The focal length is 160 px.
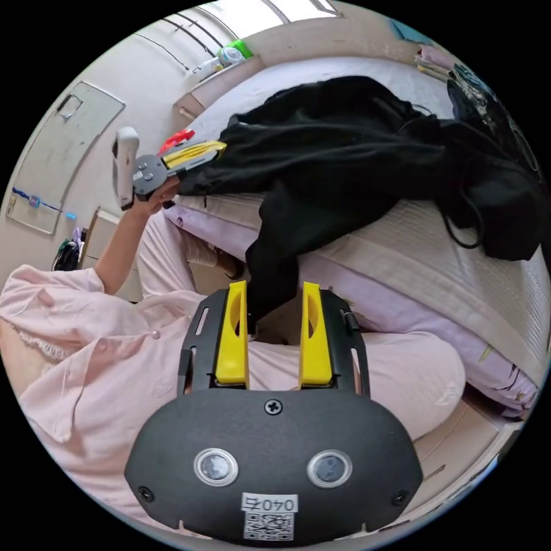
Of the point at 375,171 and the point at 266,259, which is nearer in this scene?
the point at 375,171

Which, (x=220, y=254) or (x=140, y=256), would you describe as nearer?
(x=140, y=256)

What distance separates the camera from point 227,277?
816 millimetres

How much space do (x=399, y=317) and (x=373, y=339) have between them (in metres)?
0.04

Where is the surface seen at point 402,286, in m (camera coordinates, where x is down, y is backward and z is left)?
(0.007, -0.150, -0.144)

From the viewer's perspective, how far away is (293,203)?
0.615 ft

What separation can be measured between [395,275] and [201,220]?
0.38m

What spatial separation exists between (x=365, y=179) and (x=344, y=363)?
7.33 inches

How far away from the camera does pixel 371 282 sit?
0.17 meters

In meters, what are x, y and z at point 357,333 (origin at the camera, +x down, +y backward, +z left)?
(0.028, -0.076, -0.043)

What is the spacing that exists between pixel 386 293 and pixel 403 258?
0.05 metres

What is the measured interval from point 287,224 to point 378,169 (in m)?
0.13

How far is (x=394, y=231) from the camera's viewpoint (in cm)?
15.9

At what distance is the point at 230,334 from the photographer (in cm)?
7.5

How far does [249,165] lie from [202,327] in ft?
0.92

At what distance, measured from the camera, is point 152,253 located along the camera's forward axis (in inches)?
15.47

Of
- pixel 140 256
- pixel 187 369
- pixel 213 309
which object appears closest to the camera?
pixel 187 369

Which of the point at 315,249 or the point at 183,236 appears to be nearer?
the point at 315,249

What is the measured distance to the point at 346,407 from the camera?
42 mm

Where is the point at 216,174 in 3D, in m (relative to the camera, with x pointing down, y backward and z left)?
(-0.217, -0.274, 0.120)

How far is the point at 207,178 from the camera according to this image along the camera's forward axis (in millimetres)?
288

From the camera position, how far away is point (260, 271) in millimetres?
234

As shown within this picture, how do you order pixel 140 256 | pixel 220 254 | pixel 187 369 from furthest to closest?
pixel 220 254
pixel 140 256
pixel 187 369
